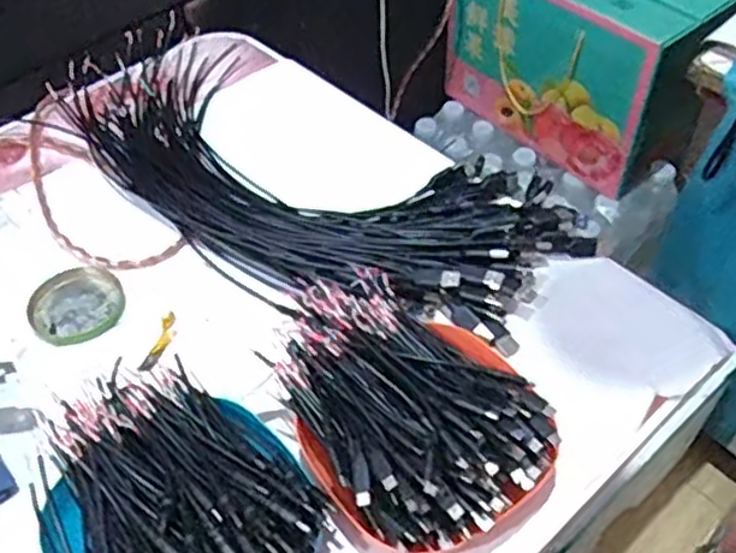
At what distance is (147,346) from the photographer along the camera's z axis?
21.44 inches

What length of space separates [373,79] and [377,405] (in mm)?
694

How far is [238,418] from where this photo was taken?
0.464m

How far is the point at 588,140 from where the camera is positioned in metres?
1.027

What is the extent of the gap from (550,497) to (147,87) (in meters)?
0.519

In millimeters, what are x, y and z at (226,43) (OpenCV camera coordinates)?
(-142, -234, 783)

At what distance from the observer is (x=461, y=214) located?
1.971 feet

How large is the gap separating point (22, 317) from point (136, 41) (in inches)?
12.37

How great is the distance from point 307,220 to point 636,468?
0.453 metres

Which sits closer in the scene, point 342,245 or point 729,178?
point 342,245

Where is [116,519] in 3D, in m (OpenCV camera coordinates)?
(-0.132, 0.128, 0.408)

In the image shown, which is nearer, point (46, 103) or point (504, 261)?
point (504, 261)

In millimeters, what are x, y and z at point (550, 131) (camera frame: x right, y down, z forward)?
(249, -198, 1062)

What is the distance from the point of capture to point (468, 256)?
56.2 cm

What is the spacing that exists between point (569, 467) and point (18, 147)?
54.3 centimetres

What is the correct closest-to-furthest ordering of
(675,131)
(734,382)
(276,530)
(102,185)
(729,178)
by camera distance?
(276,530) < (102,185) < (729,178) < (734,382) < (675,131)

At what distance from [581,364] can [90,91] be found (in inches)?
19.84

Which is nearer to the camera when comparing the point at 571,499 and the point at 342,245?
the point at 571,499

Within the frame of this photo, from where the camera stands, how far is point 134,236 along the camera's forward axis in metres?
0.611

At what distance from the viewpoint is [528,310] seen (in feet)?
1.823

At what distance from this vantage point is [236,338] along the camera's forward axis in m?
0.543

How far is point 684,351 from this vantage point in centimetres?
53.2

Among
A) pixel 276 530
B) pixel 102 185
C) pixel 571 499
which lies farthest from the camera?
pixel 102 185
